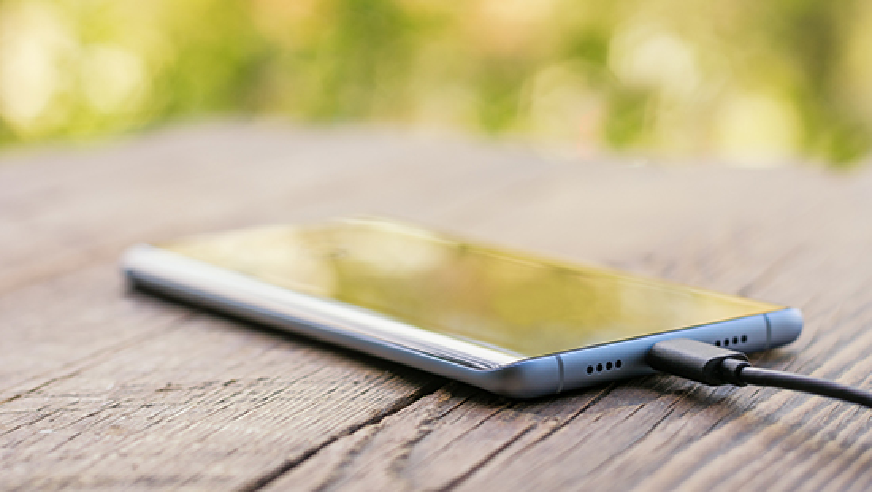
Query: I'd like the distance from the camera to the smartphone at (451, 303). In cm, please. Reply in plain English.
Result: Depth: 27 centimetres.
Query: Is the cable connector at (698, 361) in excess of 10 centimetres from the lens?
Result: Yes
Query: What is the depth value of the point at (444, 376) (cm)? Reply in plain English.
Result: Maybe 25 centimetres.
